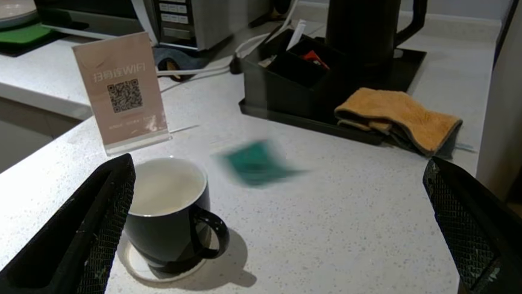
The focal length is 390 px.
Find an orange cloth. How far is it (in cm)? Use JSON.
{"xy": [398, 116], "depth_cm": 56.0}
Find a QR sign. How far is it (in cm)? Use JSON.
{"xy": [123, 89], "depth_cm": 55.1}
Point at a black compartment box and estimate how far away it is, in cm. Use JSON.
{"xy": [289, 68], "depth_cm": 63.4}
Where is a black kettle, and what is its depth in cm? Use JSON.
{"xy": [371, 13], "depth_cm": 64.4}
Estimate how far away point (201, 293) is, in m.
0.39
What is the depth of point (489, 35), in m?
0.83
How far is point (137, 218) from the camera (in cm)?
34.3
